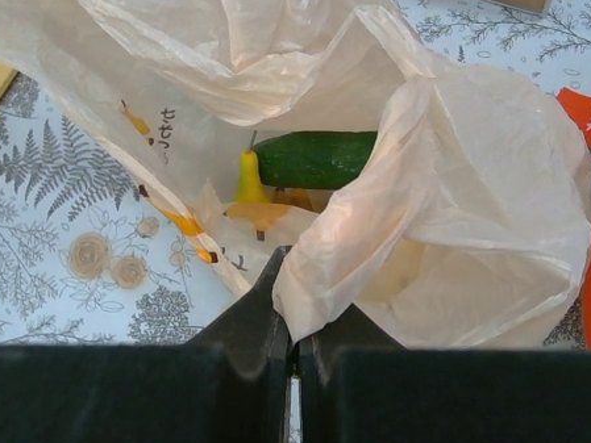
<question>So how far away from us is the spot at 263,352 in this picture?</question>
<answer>3.1 in</answer>
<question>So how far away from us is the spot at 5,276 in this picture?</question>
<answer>17.6 in</answer>
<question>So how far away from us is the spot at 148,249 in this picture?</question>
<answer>16.8 in</answer>
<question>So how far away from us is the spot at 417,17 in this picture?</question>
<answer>16.5 in</answer>
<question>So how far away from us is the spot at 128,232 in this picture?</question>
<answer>17.1 in</answer>
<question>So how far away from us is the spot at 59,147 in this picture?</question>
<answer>18.2 in</answer>
